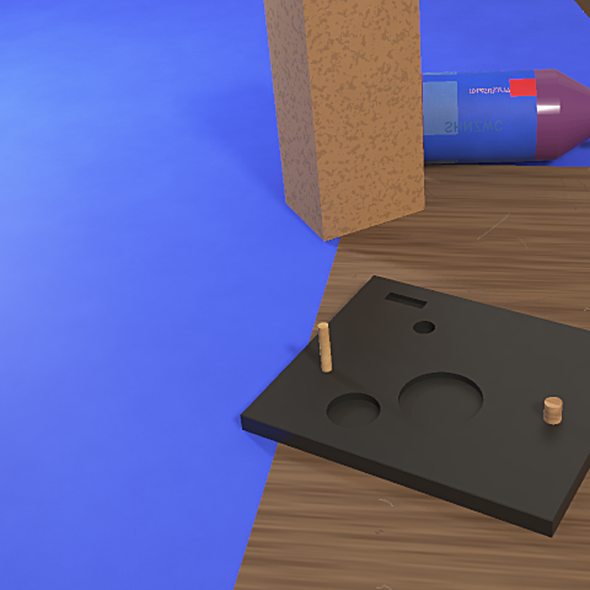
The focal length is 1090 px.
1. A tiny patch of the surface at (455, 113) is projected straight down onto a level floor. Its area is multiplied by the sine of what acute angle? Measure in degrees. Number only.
30
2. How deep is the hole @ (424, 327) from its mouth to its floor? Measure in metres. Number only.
0.005
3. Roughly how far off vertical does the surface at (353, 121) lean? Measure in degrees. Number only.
0
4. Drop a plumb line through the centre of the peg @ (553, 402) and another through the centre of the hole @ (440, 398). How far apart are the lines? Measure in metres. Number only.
0.056
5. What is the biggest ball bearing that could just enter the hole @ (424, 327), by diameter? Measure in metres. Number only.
0.012
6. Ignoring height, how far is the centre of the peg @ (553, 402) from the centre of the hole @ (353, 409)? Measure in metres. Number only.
0.097
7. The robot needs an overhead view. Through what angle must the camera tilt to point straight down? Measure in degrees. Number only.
56
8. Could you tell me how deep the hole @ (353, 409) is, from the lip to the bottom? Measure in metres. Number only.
0.004
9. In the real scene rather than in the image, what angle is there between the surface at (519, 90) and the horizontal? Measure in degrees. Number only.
32
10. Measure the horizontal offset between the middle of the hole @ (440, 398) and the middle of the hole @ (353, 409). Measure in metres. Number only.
0.044
